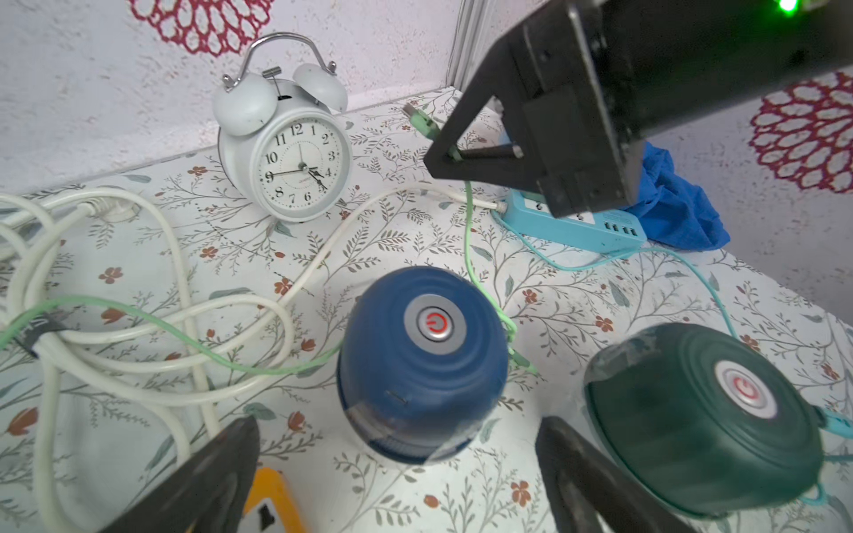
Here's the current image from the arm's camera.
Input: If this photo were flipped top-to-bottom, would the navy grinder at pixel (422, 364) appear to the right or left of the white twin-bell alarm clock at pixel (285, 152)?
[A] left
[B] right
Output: [B] right
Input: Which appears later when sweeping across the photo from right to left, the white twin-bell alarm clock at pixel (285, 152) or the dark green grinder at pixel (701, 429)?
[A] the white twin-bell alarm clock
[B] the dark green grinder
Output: [A] the white twin-bell alarm clock
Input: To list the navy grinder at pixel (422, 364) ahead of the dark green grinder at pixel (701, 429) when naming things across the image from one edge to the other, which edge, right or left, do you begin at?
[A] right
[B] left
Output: [B] left
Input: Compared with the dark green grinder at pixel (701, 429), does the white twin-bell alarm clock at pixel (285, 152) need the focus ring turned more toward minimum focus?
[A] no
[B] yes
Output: [A] no
